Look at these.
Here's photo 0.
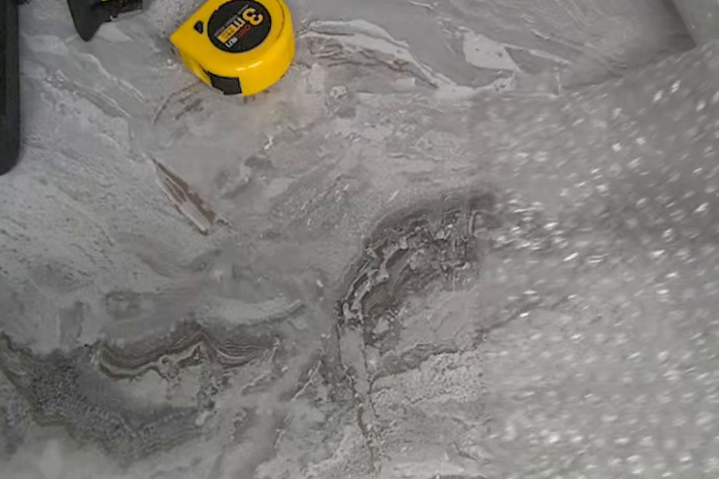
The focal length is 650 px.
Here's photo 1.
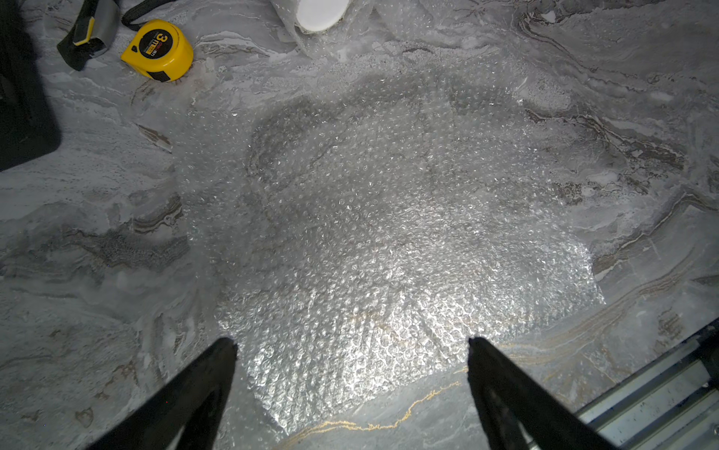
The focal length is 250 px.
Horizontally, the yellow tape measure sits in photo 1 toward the left.
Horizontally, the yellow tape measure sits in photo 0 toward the left.
